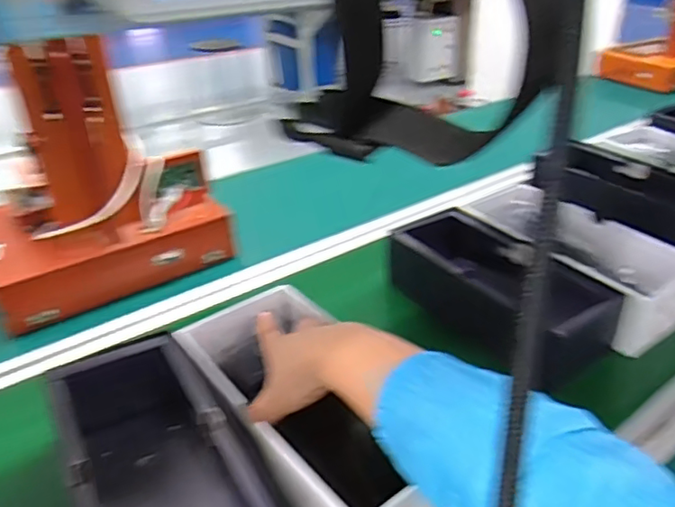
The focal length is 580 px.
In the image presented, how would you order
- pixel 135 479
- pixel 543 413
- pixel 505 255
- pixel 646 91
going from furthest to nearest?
pixel 646 91, pixel 505 255, pixel 135 479, pixel 543 413

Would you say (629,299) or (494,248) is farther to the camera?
(494,248)

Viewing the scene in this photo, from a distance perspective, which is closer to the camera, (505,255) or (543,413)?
(543,413)

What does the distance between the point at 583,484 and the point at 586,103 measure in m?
1.28

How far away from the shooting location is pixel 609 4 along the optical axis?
2355mm

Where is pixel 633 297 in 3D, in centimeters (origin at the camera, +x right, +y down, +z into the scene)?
(29.2, 4.3, 55.3)

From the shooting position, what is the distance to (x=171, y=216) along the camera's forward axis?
0.73 m

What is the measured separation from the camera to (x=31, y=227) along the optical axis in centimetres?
72.2

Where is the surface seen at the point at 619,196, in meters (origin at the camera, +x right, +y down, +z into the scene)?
(0.388, -0.079, 0.773)

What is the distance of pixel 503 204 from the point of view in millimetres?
763

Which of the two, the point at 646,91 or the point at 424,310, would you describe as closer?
the point at 424,310

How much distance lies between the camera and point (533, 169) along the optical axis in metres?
0.88

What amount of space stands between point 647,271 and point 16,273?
0.69m

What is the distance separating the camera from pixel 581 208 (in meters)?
0.71

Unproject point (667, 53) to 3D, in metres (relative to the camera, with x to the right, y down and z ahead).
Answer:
(0.849, -0.514, 1.440)

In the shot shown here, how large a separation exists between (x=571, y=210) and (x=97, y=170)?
56.6cm

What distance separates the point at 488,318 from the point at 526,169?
0.38 meters

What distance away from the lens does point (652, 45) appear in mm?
1565

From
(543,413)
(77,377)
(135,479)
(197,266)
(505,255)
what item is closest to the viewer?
(543,413)

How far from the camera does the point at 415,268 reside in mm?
662

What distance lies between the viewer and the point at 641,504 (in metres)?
0.24

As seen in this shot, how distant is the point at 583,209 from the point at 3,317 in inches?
26.68

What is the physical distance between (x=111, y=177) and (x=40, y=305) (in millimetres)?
160
